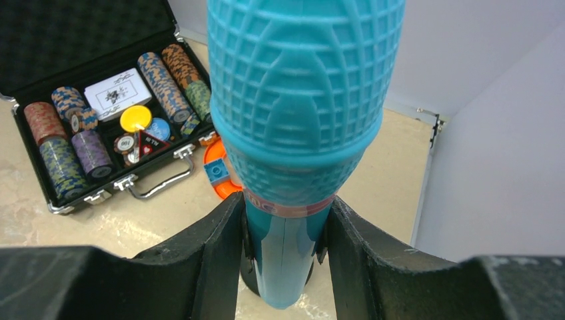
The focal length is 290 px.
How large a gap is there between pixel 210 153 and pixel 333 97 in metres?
0.431

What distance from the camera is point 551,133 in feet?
0.970

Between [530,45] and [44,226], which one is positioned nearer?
[530,45]

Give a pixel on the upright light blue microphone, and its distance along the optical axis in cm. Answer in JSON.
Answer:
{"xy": [300, 100], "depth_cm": 6.3}

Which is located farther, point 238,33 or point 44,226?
point 44,226

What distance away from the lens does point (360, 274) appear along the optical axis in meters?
0.081

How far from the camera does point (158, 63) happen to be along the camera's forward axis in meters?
0.496

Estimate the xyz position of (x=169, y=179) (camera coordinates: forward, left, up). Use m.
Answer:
(0.458, 0.188, -0.024)

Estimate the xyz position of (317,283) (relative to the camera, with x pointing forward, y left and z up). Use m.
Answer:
(0.425, -0.043, -0.175)

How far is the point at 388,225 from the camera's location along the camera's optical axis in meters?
0.464

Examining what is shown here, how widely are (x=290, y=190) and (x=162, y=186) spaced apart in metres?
0.419

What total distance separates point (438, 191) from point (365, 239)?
17.56 inches

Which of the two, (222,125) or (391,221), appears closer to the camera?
(222,125)

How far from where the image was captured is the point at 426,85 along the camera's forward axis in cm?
50.8

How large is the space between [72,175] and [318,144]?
0.468m

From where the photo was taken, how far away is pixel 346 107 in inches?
2.66

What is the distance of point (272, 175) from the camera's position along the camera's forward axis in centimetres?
8.0

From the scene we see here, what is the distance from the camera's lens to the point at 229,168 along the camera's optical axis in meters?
0.459
